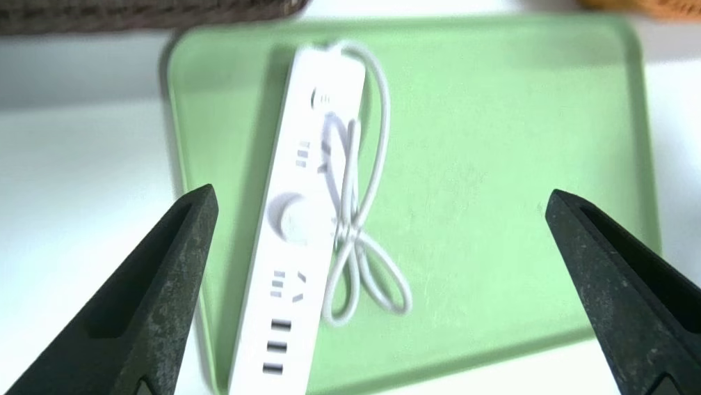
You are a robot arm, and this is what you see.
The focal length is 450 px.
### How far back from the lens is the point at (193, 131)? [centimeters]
30.2 cm

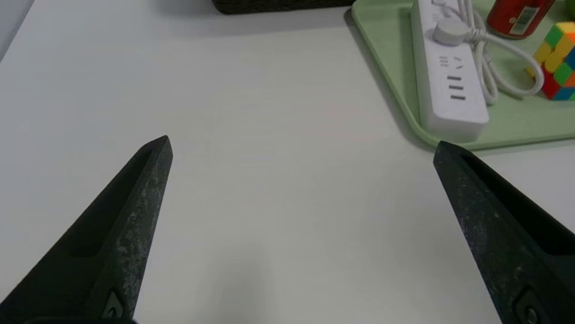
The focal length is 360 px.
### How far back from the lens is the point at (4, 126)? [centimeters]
33.7 cm

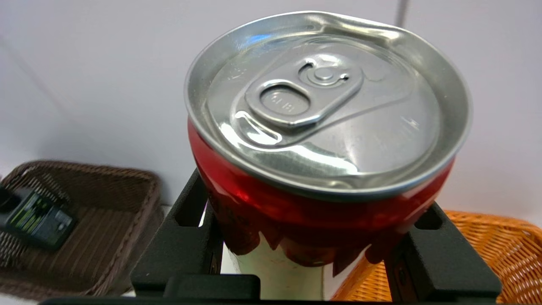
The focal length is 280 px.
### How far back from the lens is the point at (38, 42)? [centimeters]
31.4 cm

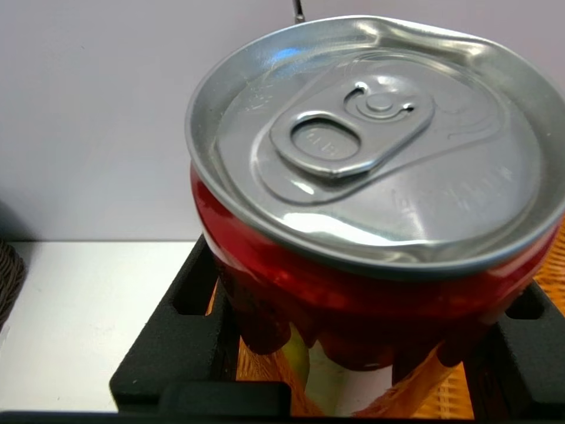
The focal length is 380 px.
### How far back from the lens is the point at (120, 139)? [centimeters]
27.2 cm

